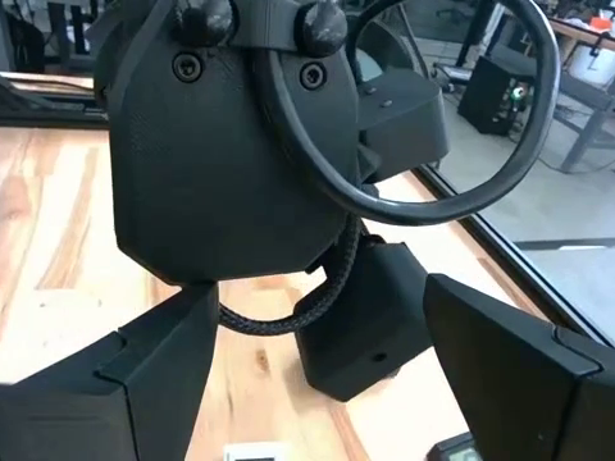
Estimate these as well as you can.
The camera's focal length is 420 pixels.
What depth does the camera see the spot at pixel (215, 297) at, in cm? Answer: 10.2 centimeters
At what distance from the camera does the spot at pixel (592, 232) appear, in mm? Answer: 2393 millimeters
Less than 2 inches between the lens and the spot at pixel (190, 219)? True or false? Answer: false
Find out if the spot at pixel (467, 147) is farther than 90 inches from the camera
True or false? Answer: true
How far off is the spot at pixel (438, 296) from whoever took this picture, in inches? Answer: 3.9 inches
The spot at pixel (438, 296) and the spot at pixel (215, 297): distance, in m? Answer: 0.053 meters
